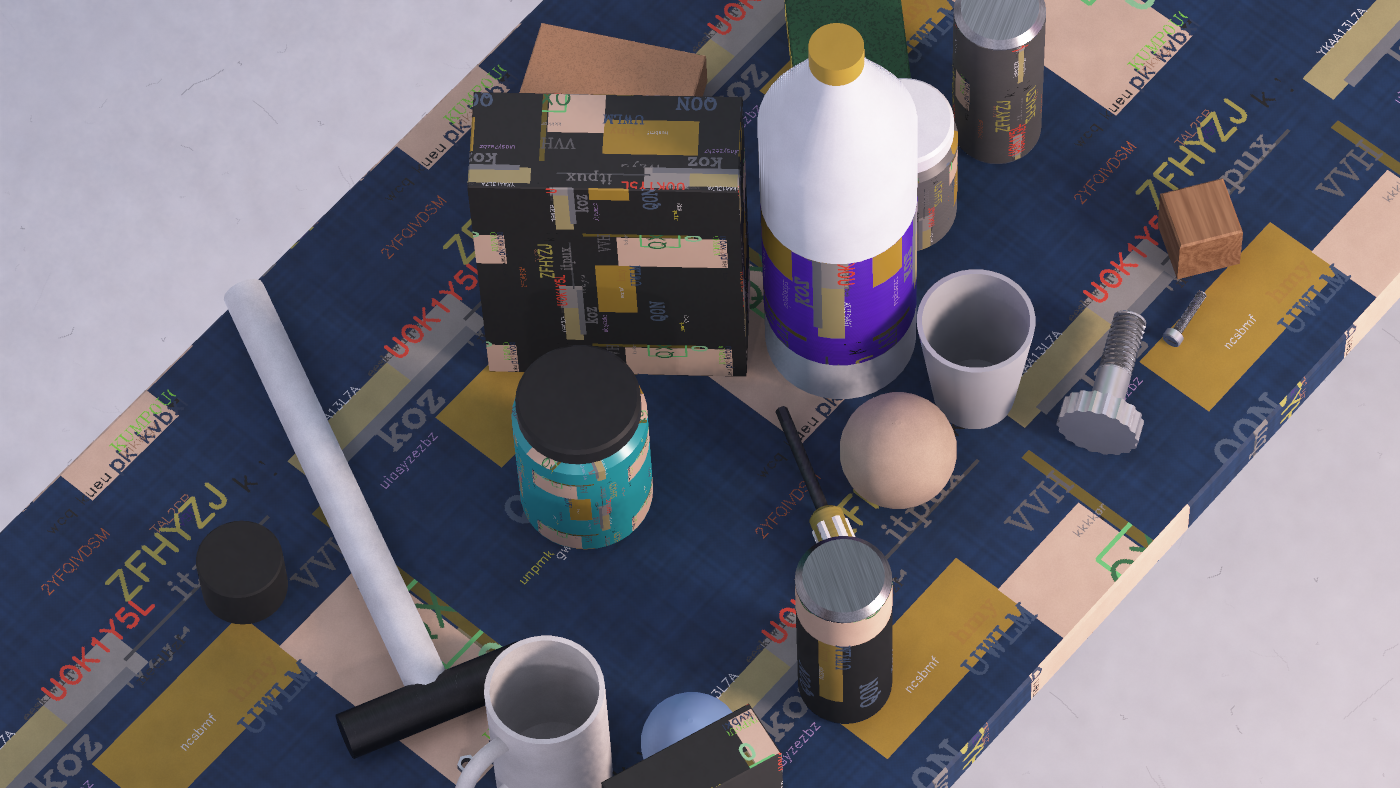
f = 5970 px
[request] From where this photo was taken, how far away is the spot at (680, 195)? Reply in plain English.
[reply] Estimated at 3.28 meters.
[request] Please verify whether the lens is less than 1.5 meters from the spot at (457, 786). Reply YES or NO.
[reply] NO
[request] what depth is the box at (612, 229) at
Reply in plain English.
[reply] That's 3.32 meters.
[request] What is the depth value of the spot at (1069, 215)? Reply in plain English.
[reply] Estimated at 3.51 meters.
[request] Camera-to-can at (998, 77) range? Reply in plain English.
[reply] The can at (998, 77) sits about 3.43 meters away.
[request] Distance between the can at (998, 77) and the spot at (1013, 712) please
Reply in plain English.
[reply] I get 0.37 meters.
[request] Tell me how far it is between the box at (612, 229) and the spot at (457, 786). Reply in plain English.
[reply] It comes to 0.32 meters.
[request] The bottle at (838, 219) is how far from the camera? Reply in plain English.
[reply] Close to 3.27 meters.
